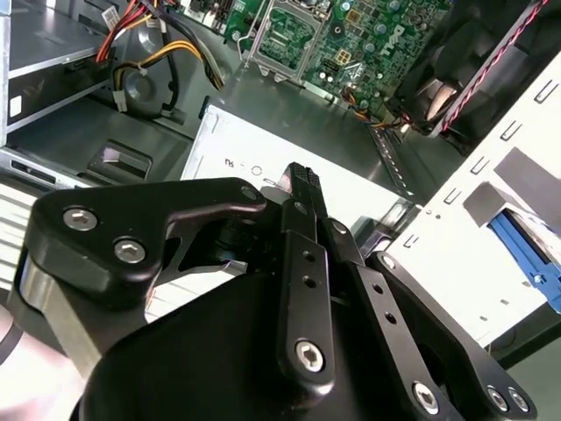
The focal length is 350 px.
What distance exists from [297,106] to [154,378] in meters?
0.239

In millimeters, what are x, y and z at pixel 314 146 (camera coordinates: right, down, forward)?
(22, -39, 216)

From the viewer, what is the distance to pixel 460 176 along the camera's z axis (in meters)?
0.191

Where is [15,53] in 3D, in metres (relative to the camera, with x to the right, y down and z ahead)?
(-0.164, -0.096, 0.212)

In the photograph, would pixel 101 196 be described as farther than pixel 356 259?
No

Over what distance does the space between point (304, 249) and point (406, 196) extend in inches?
5.75

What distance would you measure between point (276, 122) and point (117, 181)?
0.111 m

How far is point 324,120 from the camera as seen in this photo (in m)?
0.271

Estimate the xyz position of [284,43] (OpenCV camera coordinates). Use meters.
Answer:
(0.004, -0.142, 0.297)

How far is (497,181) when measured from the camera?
373 mm

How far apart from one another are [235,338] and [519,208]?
1.236 ft

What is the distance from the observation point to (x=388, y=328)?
0.260 feet

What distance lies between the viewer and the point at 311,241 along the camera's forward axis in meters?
0.102

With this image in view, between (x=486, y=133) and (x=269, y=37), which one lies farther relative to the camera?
(x=269, y=37)

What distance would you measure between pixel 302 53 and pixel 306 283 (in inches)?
9.90

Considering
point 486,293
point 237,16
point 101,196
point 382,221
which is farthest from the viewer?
point 486,293

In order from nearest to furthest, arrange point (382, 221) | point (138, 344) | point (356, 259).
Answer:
point (138, 344) < point (356, 259) < point (382, 221)

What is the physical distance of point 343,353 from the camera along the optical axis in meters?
0.077

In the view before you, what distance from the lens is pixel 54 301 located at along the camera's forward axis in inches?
2.78

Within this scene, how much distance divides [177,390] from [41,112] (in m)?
0.259

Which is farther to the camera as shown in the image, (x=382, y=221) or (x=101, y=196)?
(x=382, y=221)

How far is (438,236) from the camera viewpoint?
1.399 ft

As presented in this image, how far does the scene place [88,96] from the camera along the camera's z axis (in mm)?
328
